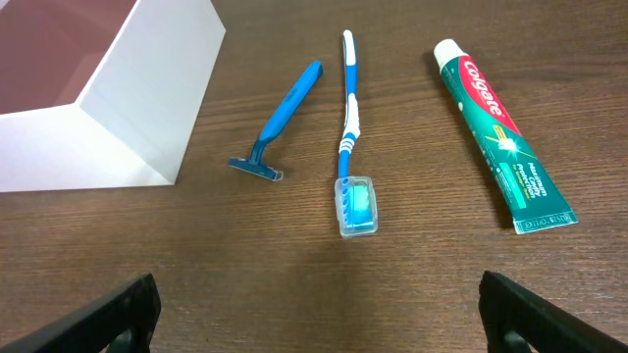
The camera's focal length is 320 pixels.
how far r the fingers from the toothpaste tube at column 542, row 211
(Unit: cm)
Around 14.4 cm to the toothpaste tube.
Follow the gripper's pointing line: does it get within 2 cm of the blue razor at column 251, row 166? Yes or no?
No.
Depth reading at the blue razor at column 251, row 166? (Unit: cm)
It's 23.1 cm away.
